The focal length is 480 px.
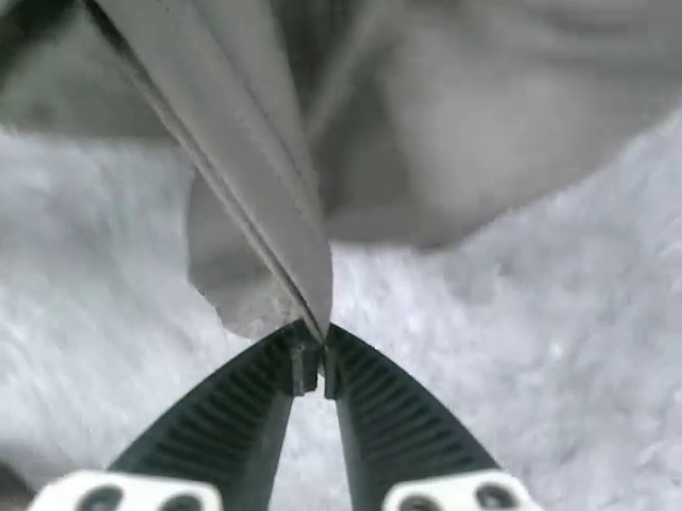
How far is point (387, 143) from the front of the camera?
176 mm

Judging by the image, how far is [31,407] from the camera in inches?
9.34

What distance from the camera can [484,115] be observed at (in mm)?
179

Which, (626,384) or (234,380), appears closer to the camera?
(234,380)

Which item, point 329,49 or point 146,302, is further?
point 146,302

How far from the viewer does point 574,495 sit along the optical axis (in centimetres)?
26.1

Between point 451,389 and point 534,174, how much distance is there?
0.108 metres

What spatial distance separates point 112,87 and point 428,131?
0.376ft

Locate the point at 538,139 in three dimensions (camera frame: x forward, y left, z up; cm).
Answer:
(18.1, -7.6, 4.2)

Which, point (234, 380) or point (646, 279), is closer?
point (234, 380)

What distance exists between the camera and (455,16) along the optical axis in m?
0.167

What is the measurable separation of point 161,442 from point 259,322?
129 mm

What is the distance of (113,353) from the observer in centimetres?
22.4

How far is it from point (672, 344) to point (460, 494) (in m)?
0.199

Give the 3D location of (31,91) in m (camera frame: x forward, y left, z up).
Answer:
(0.175, 0.110, 0.058)

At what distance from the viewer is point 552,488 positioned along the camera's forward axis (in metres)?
0.259

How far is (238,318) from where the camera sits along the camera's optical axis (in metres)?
0.215

